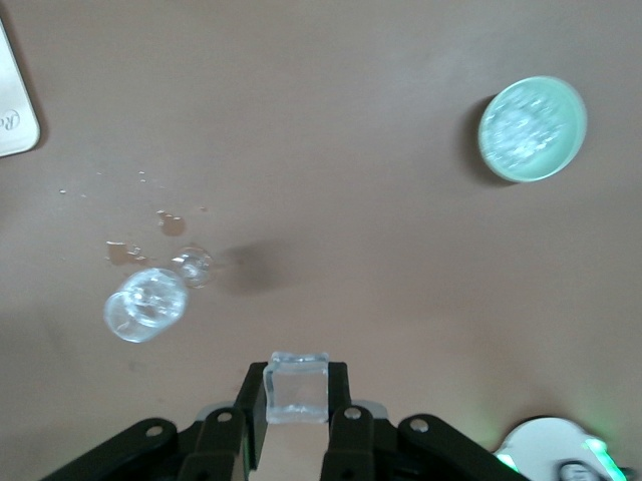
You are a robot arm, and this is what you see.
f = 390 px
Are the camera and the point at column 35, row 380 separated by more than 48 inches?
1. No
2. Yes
1.
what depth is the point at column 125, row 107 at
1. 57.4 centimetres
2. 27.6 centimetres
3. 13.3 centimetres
1.
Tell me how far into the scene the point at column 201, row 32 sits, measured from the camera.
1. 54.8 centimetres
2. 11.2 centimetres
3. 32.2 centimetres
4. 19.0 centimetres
1.
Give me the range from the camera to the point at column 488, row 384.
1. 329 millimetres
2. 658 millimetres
2.
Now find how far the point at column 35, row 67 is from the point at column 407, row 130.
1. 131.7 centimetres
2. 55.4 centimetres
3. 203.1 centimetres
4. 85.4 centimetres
2.
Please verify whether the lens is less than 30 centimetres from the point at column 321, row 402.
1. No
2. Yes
2.
